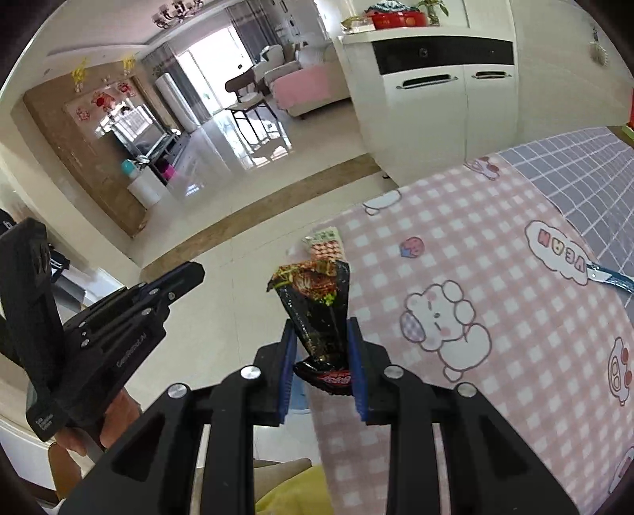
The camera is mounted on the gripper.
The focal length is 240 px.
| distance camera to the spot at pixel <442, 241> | 20.9 cm |
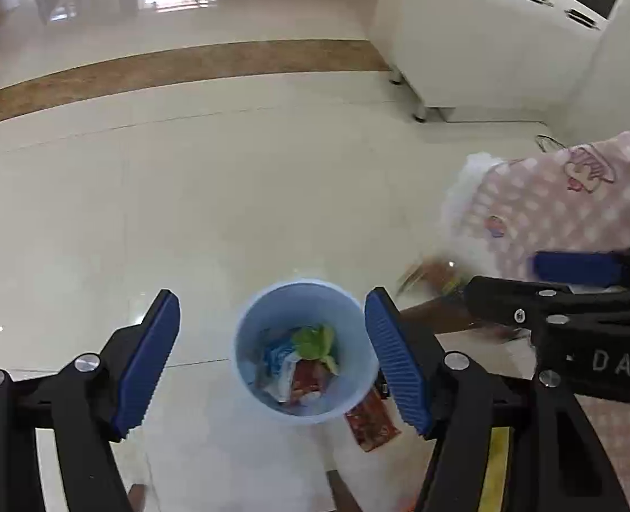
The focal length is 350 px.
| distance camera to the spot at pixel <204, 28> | 125.6 cm |
